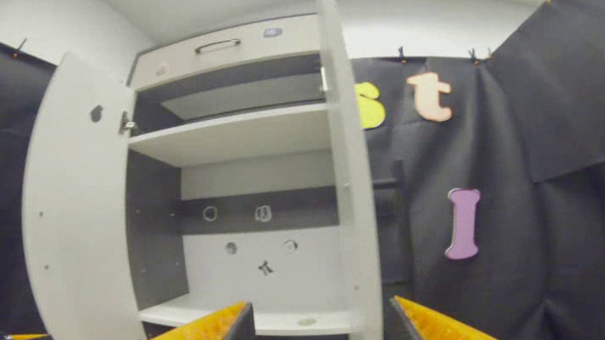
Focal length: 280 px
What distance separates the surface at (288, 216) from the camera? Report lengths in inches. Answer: 28.0 in.
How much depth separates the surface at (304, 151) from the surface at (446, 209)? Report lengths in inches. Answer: 5.5 in.
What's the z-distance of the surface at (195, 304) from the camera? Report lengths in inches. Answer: 23.4 in.
